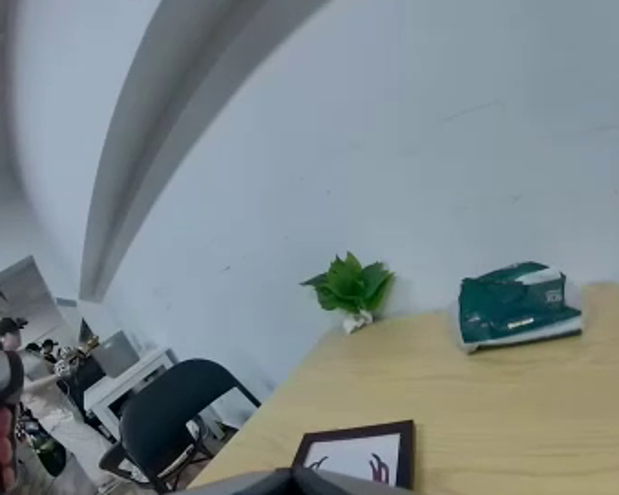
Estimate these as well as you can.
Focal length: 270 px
- the spot at <181, 421> vs the spot at <241, 360>, which is further away
- The spot at <241, 360>.
- the spot at <382, 433> vs the spot at <84, 125>, which is further away
- The spot at <84, 125>.
- the spot at <79, 238> vs the spot at <534, 468>, which is further away
- The spot at <79, 238>.
